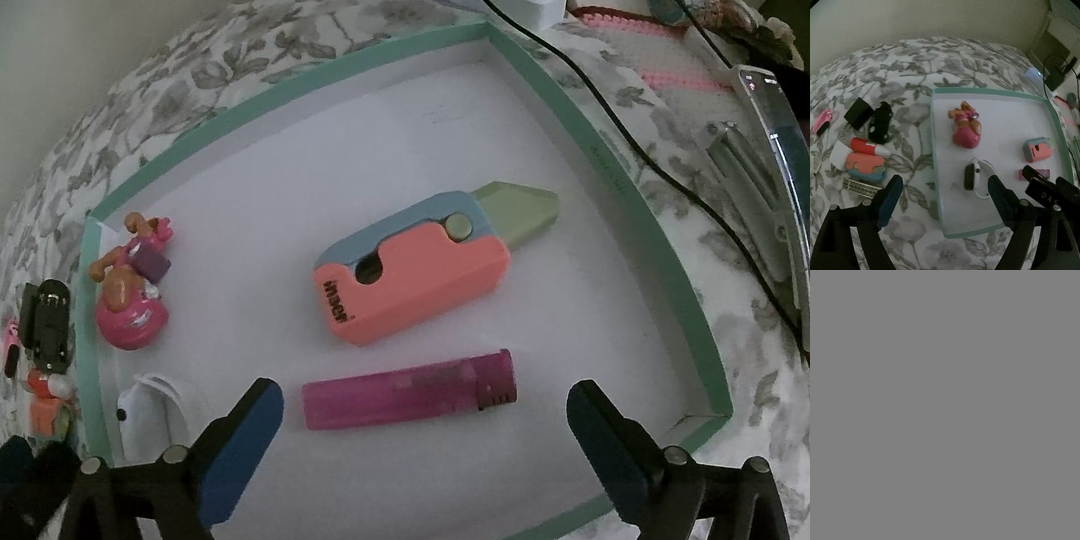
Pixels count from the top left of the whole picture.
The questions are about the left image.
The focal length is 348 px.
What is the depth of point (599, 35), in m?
0.201
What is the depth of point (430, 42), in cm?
16.4
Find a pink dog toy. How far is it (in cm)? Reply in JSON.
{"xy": [131, 298], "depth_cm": 12.7}
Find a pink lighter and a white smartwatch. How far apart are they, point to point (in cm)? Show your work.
Pink lighter: at (411, 391), depth ≈ 12.2 cm
White smartwatch: at (151, 408), depth ≈ 13.0 cm
Gap across the image ≈ 13.8 cm
Depth gap = 13.0 − 12.2 = 0.8 cm
Straight-line distance = √(gap across the image² + depth gap²) = √(13.8² + 0.8²) = 13.8 cm
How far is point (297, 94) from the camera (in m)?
0.168
